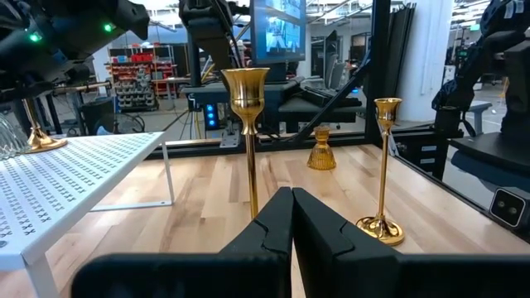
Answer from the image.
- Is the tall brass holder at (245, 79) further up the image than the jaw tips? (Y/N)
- Y
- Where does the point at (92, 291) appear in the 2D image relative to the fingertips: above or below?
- below
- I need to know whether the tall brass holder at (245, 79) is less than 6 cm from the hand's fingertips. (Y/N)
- N
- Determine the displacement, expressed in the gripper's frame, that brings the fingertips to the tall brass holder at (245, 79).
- 2.5 cm to the left, 4.0 cm up and 8.6 cm forward
